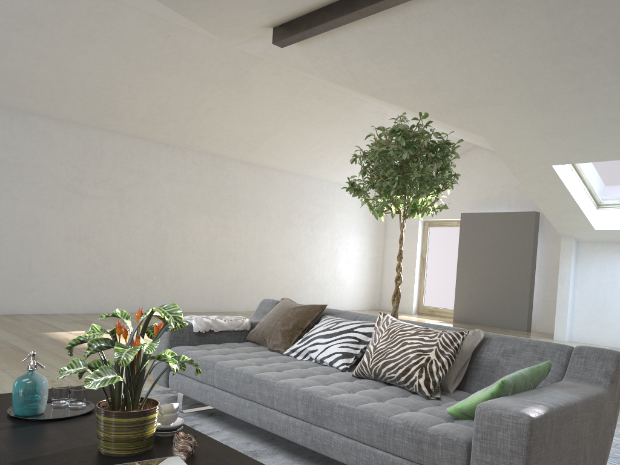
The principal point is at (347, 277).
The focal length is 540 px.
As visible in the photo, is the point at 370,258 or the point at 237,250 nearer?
the point at 237,250

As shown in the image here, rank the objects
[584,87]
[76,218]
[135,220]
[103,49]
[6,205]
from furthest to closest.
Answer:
1. [135,220]
2. [76,218]
3. [6,205]
4. [103,49]
5. [584,87]

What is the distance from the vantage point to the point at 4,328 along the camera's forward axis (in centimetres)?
611

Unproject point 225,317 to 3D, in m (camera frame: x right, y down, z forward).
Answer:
(-0.83, 0.28, 3.66)

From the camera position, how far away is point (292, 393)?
97.2 inches

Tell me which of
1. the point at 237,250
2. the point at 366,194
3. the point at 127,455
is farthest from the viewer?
the point at 237,250

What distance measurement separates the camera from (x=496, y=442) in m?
1.75

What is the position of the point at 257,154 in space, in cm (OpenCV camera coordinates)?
(-163, -222, 973)

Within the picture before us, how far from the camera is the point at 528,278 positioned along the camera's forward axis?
10006mm

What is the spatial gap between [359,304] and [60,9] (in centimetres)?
821

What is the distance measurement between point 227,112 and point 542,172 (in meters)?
4.72

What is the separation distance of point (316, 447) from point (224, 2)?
3977mm

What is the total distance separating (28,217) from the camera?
292 inches

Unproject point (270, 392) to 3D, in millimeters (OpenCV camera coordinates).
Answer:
(-370, 553, 2584)

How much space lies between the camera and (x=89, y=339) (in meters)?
1.72

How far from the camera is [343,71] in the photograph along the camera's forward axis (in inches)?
261

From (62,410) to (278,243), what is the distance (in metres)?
8.56

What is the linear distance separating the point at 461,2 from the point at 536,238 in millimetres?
5911

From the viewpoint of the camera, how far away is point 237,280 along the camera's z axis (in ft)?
32.7

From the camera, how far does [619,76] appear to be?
5.25 meters

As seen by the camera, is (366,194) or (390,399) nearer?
(390,399)

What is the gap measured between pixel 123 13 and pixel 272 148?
386 cm

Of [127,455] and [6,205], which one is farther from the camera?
[6,205]
